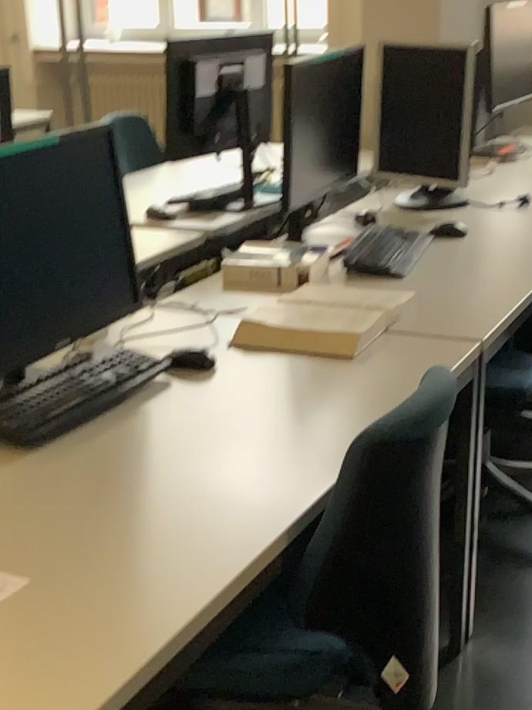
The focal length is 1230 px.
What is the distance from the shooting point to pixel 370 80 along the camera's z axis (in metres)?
3.91

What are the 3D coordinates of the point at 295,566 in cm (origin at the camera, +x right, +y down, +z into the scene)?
(4, 31, 179)

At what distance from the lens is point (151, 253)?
3.71 meters

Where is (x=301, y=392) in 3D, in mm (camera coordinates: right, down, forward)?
(69, 73, 2378)

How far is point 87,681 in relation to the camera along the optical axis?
1394 mm

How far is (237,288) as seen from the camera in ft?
10.5

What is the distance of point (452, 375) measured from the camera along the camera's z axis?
2.39 m

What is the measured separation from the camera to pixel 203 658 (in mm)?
1988

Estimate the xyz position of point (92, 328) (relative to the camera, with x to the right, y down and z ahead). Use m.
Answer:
(-0.33, -0.05, 2.35)

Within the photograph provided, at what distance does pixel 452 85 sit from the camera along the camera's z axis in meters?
4.04

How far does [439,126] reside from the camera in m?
4.03

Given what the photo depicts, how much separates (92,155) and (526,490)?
1822mm

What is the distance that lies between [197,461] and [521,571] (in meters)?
1.43

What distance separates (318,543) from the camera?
1760 millimetres
